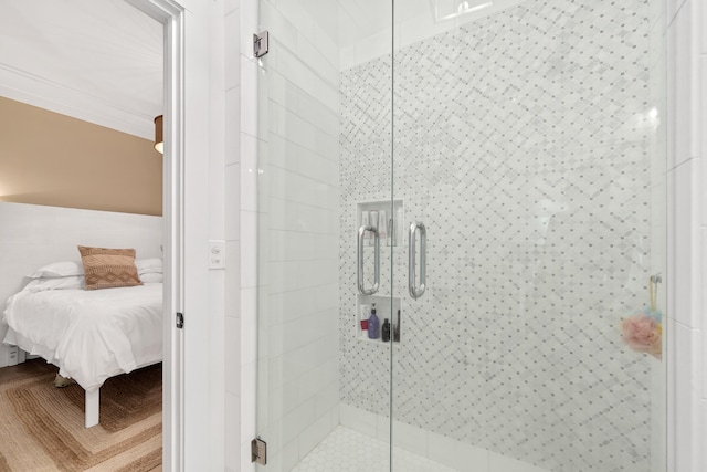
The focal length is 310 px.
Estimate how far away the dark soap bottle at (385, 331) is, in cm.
170.9
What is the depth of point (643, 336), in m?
1.010
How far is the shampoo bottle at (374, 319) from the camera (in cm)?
171.6
